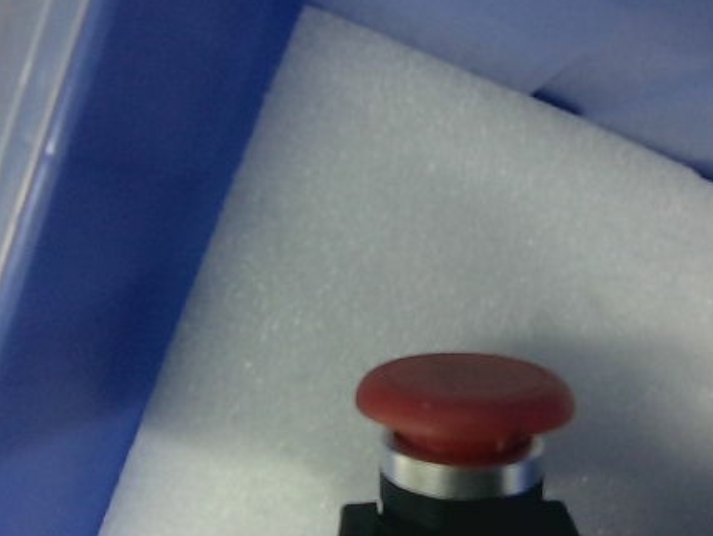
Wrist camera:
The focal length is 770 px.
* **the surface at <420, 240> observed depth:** 0.17m
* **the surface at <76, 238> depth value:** 0.14m
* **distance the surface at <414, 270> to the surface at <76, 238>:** 0.07m
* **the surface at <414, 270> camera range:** 0.17m
